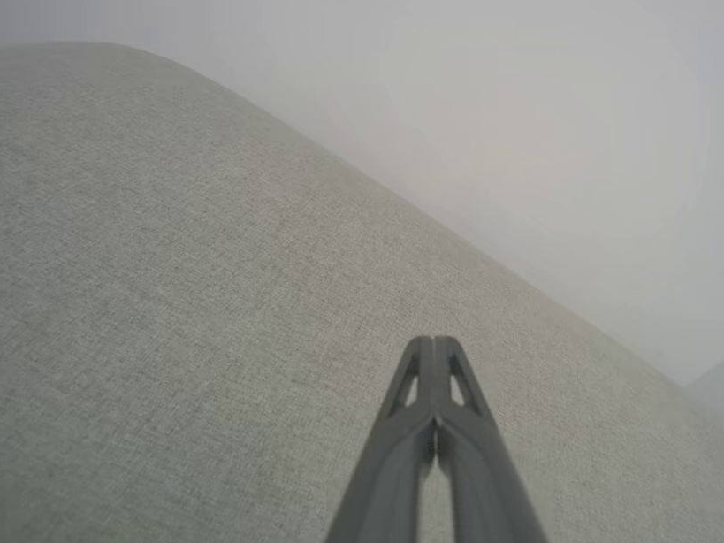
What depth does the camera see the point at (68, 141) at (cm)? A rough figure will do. 28 cm
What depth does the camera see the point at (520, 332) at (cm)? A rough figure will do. 32 cm
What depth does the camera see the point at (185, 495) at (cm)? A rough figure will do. 17 cm
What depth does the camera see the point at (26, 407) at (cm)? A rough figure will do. 17 cm
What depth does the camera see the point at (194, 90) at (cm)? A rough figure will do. 40 cm
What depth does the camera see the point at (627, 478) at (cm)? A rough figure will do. 25 cm
